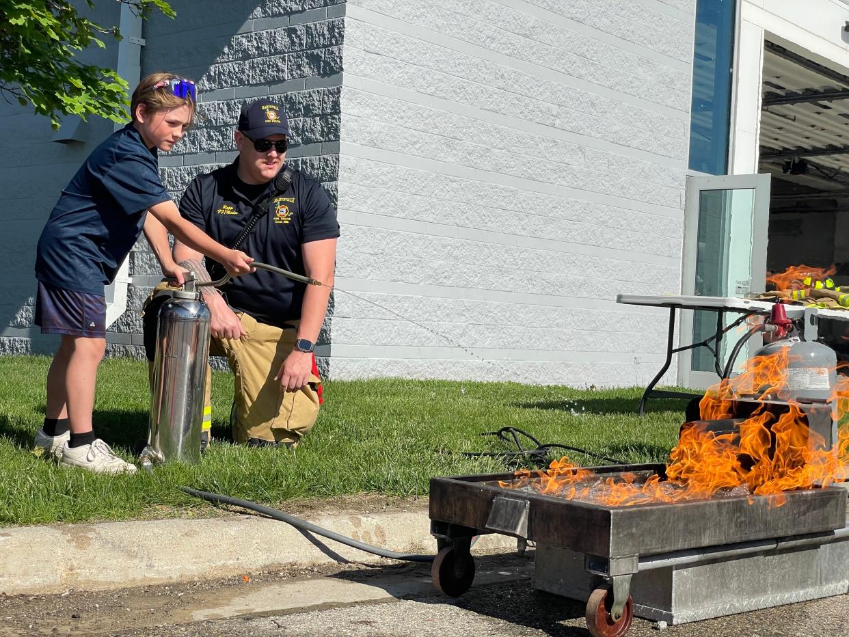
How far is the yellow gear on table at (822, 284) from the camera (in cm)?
830.5
